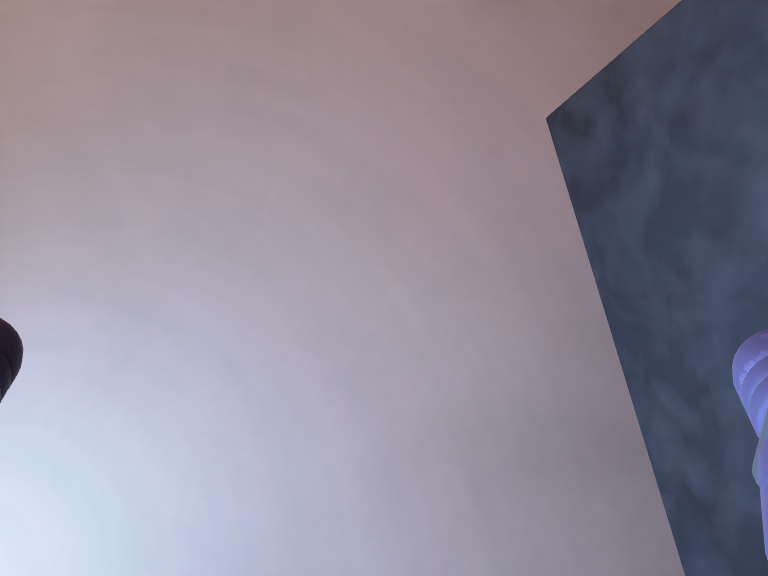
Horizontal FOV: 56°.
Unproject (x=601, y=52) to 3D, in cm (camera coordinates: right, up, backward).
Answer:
(30.5, 33.1, -101.3)

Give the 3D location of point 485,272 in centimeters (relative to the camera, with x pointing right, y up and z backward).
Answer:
(12.5, 1.9, -88.7)

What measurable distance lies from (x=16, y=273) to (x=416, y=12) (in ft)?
1.89

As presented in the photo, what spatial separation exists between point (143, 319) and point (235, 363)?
10.6 cm

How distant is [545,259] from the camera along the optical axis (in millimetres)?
915

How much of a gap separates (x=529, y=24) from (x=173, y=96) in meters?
0.49

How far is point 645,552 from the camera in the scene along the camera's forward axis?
2.850ft

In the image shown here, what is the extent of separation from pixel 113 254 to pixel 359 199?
283 millimetres

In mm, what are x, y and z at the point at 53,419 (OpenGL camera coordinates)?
(-327, -130, -713)

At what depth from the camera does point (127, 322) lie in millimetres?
753

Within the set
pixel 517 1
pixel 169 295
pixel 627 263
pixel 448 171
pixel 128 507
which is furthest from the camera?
pixel 517 1

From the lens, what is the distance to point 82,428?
2.359 ft

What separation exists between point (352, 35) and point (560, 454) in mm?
574

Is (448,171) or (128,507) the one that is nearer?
(128,507)

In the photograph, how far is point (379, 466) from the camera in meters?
0.80

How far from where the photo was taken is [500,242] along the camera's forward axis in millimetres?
902

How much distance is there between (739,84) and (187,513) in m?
0.62

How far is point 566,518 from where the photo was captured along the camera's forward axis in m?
0.85

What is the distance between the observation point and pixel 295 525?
758mm

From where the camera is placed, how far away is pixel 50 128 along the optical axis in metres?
0.77

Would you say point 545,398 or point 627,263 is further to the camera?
point 545,398

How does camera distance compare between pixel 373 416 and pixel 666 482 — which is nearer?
pixel 666 482

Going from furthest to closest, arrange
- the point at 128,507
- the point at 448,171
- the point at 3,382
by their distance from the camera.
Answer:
the point at 448,171, the point at 128,507, the point at 3,382
